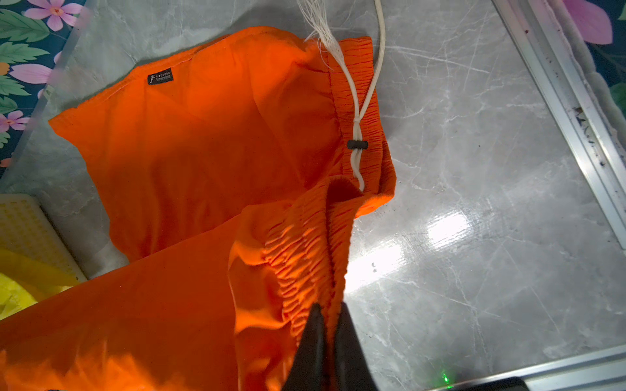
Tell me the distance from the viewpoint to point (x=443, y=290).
28.7cm.
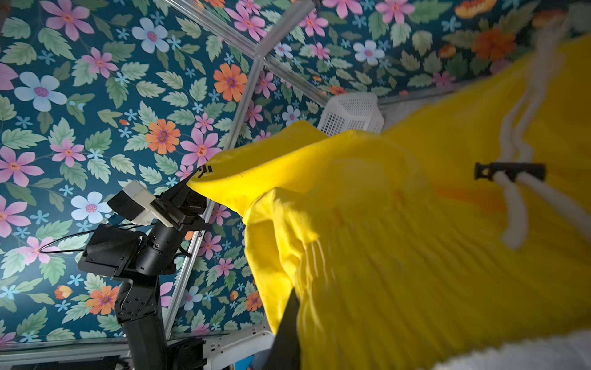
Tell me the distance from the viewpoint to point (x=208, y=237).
78.8cm.
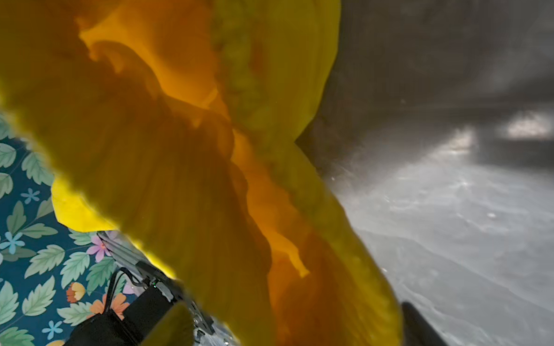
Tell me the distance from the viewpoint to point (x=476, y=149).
10.5cm.
